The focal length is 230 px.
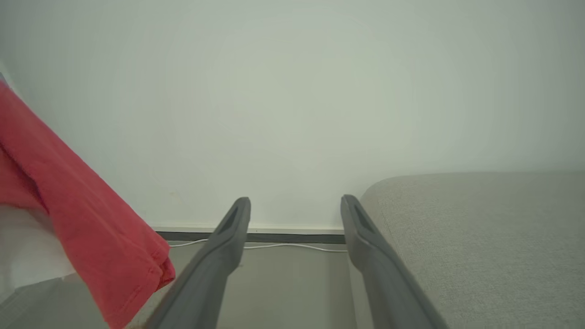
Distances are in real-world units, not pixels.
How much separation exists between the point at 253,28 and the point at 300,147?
30.0 cm

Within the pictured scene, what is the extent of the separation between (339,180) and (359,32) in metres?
0.373

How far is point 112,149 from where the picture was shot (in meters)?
0.694

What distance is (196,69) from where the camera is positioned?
547 mm

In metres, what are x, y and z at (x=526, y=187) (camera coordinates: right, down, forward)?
(0.402, 0.010, 0.367)

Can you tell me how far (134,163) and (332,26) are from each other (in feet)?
2.283

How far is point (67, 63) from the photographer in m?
0.564

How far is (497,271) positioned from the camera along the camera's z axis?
9.54 inches

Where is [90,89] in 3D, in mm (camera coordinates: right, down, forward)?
(-553, -254, 598)

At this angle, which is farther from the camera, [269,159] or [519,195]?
[269,159]

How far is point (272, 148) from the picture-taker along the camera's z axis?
0.642 metres

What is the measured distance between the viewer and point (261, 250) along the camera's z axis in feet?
2.640

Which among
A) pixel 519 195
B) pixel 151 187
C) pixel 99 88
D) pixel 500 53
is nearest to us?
pixel 519 195

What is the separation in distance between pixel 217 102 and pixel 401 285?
2.024ft

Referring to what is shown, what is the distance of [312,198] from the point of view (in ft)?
2.372

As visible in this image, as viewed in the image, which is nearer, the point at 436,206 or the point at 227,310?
the point at 436,206

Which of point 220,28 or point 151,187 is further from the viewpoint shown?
point 151,187

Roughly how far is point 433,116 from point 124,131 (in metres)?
0.854

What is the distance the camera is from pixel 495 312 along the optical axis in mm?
210

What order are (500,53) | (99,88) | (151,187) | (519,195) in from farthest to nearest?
1. (151,187)
2. (99,88)
3. (500,53)
4. (519,195)

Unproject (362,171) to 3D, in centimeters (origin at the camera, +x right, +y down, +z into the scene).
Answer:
(20.4, -3.1, 65.2)

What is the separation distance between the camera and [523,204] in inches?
12.87

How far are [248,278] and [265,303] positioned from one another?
10.7 centimetres
